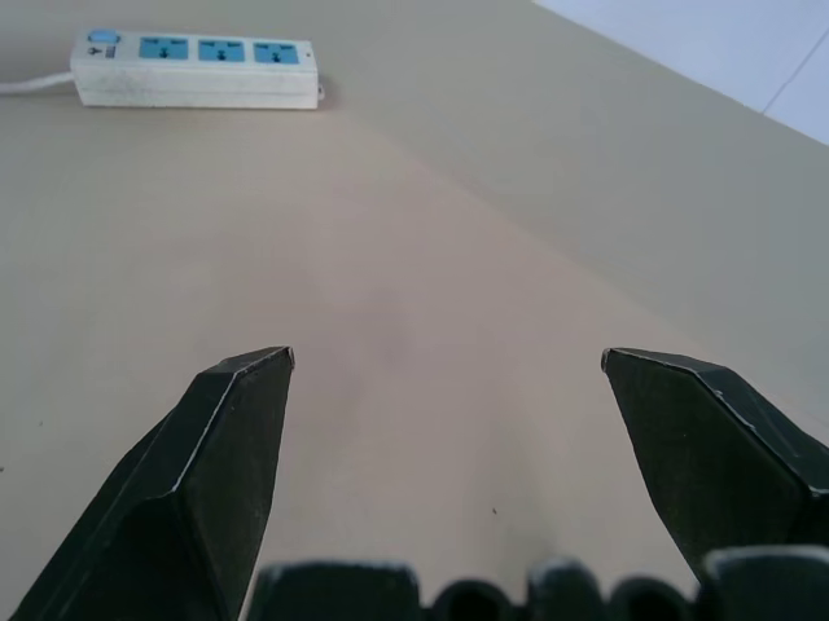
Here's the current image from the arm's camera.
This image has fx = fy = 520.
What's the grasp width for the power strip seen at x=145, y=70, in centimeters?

Approximately 5.1 cm

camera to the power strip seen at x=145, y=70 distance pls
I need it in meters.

Approximately 0.366 m

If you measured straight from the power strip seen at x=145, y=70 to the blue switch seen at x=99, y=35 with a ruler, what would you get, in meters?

Approximately 0.040 m

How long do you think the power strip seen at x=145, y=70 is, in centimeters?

Approximately 16.9 cm

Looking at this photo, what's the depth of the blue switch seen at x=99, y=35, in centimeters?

Approximately 36.3 cm

